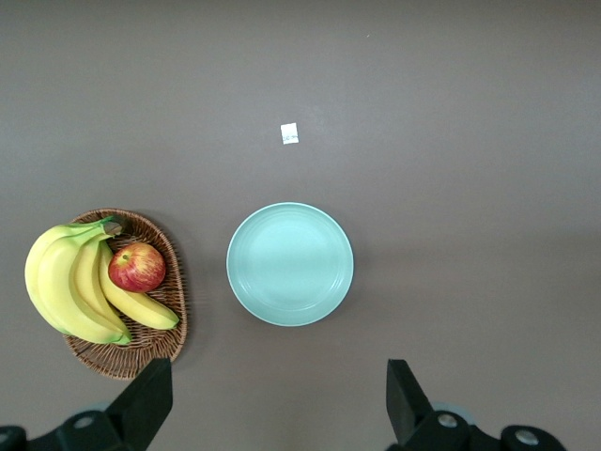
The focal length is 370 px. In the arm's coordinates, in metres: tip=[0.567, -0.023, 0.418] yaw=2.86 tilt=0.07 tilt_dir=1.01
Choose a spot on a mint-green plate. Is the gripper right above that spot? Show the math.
Mint-green plate: pixel (288, 253)
Going straight down, the gripper lands at: (302, 227)
Gap right in the picture ≈ -0.023 m
Gap up in the picture ≈ -0.042 m
Picture right, in the arm's axes = (cos(yaw), sin(yaw)) = (cos(2.86), sin(2.86)) = (-0.961, 0.278)
Picture up, in the arm's axes = (-sin(yaw), cos(yaw)) = (-0.278, -0.961)
Move = gap right · picture right + gap up · picture up = -0.023 · (-0.961, 0.278) + (-0.042) · (-0.278, -0.961) = (0.034, 0.034) m
Target = tip + move = (0.567, -0.023) + (0.034, 0.034) = (0.601, 0.011) m
Distance to move = √(0.034² + 0.034²) = 0.048 m
Lined up (within 0.02 m)? 0.048 ≥ 0.02, so no
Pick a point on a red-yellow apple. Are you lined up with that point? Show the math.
Red-yellow apple: pixel (136, 268)
Going straight down, the gripper lands at: (302, 227)
Gap right in the picture ≈ -0.237 m
Gap up in the picture ≈ -0.044 m
Picture right, in the arm's axes = (cos(yaw), sin(yaw)) = (cos(2.86), sin(2.86)) = (-0.961, 0.278)
Picture up, in the arm's axes = (-sin(yaw), cos(yaw)) = (-0.278, -0.961)
Move = gap right · picture right + gap up · picture up = -0.237 · (-0.961, 0.278) + (-0.044) · (-0.278, -0.961) = (0.240, -0.024) m
Target = tip + move = (0.567, -0.023) + (0.240, -0.024) = (0.807, -0.047) m
Distance to move = √(0.240² + (-0.024)²) = 0.241 m
Lined up (within 0.02 m)? 0.241 ≥ 0.02, so no
